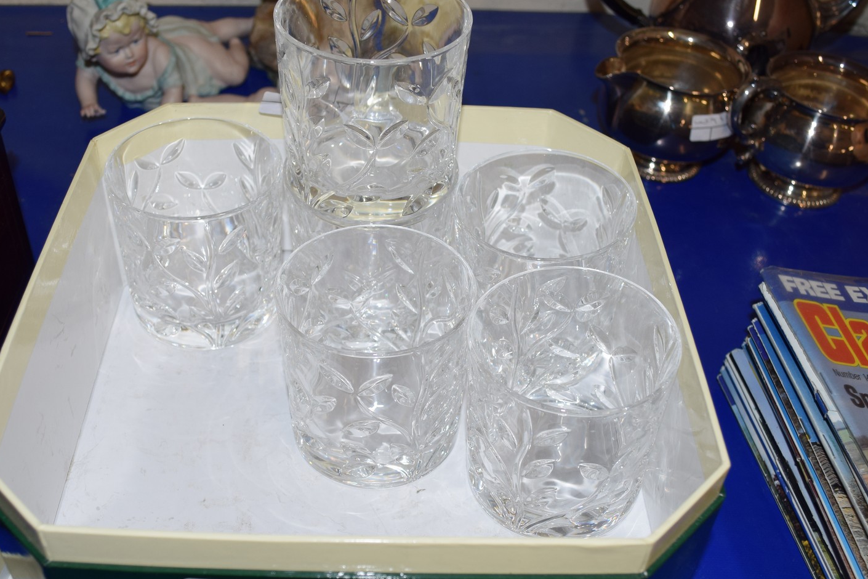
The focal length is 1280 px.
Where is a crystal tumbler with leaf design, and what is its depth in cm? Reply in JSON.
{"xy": [565, 398], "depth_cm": 50.2}
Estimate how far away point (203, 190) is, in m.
0.56
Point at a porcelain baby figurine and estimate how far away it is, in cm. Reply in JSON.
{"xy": [151, 50], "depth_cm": 72.7}
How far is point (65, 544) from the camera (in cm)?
40.4
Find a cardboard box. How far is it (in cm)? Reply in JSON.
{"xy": [256, 513], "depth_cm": 47.2}
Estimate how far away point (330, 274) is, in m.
0.51
